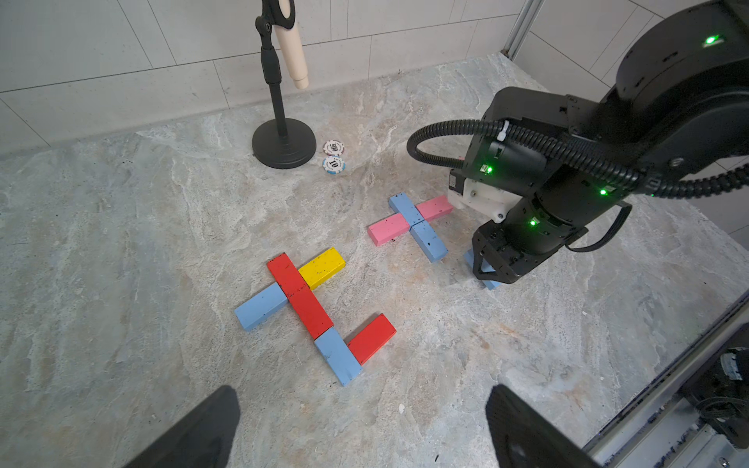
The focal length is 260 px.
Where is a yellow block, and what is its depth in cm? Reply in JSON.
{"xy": [322, 266], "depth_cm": 36.6}
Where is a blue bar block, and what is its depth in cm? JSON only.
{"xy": [262, 305], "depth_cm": 32.9}
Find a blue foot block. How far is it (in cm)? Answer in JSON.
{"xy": [338, 357], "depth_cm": 31.1}
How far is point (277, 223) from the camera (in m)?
0.408
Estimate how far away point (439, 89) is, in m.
0.629
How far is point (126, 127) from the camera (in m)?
0.496
